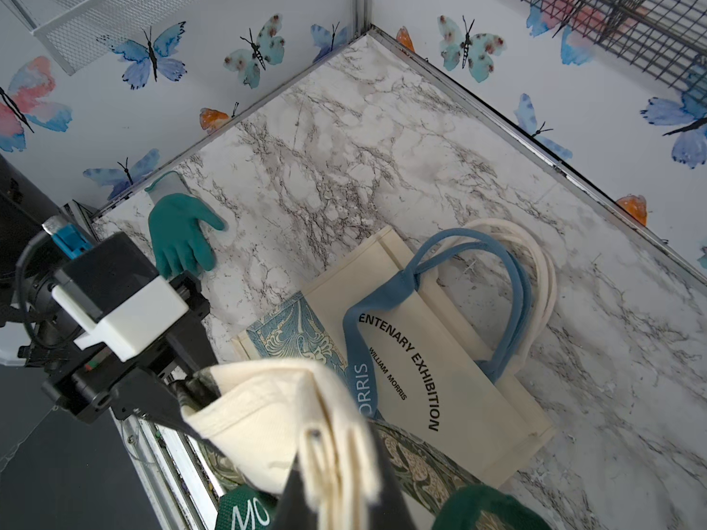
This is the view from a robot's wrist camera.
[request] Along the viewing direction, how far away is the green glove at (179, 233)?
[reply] approximately 546 millimetres
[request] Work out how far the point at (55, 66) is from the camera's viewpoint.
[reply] approximately 451 millimetres
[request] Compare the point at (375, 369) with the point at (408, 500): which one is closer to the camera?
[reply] the point at (408, 500)
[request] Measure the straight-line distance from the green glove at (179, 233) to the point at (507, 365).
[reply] approximately 565 millimetres
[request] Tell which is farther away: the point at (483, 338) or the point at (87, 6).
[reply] the point at (483, 338)
